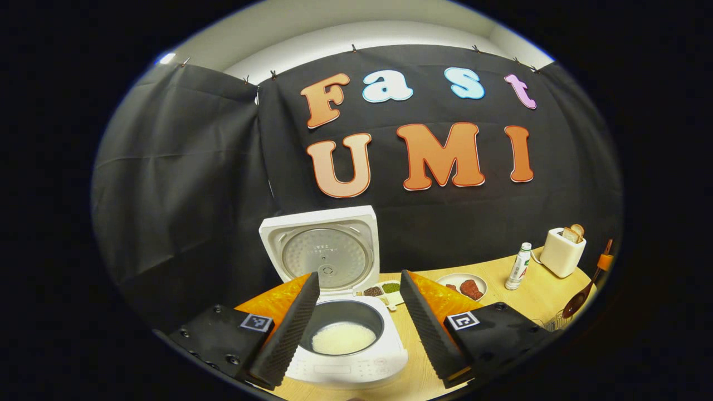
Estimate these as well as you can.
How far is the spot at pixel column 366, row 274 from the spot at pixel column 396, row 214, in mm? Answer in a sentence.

The estimated distance from the spot at pixel column 396, row 214 to the spot at pixel column 366, row 274 is 427 millimetres.

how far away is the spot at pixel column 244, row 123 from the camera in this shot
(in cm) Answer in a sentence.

The spot at pixel column 244, row 123 is at a depth of 83.1 centimetres.

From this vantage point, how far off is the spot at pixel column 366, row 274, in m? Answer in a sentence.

The spot at pixel column 366, row 274 lies at roughly 0.387 metres from the camera.

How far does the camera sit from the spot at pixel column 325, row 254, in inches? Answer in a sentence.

Measured from the camera, the spot at pixel column 325, row 254 is 14.6 inches away.

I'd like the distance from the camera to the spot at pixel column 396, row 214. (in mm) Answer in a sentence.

The z-distance from the camera to the spot at pixel column 396, row 214 is 762 millimetres.

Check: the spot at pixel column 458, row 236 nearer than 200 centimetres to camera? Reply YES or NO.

YES.

